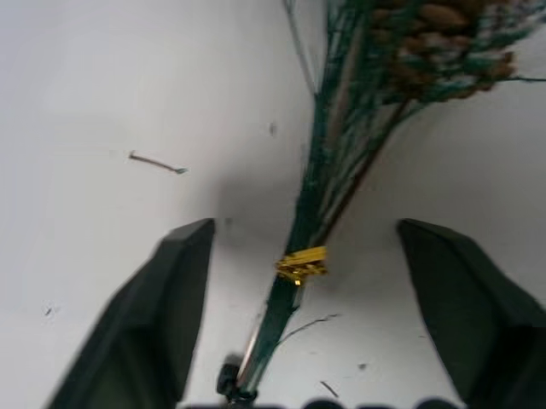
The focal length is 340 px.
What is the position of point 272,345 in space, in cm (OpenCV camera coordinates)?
(0.0, 4.7, 11.3)

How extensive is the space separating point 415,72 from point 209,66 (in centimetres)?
6.2

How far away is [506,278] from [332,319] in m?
0.054

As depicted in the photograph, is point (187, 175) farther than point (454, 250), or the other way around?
point (187, 175)

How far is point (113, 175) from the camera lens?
11.5cm

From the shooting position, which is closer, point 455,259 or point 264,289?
point 455,259

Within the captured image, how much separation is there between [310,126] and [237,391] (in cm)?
9.2

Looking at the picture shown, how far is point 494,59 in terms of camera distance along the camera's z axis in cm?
8.0

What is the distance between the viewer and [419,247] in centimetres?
9.0

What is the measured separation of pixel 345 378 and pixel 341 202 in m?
0.058

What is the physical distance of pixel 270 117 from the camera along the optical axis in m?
0.105

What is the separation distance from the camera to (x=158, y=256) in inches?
2.93

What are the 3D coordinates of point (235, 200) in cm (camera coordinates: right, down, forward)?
(-1.2, -0.2, 10.9)

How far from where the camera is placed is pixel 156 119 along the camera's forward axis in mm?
111

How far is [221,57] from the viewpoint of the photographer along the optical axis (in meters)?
0.105

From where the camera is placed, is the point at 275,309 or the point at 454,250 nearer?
the point at 454,250

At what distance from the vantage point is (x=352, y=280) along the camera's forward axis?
0.347ft

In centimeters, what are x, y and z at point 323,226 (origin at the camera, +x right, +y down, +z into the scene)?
(1.5, 0.6, 10.5)

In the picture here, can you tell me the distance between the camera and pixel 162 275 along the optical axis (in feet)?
0.227

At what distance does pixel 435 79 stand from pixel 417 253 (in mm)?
45

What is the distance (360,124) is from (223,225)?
2.05 inches
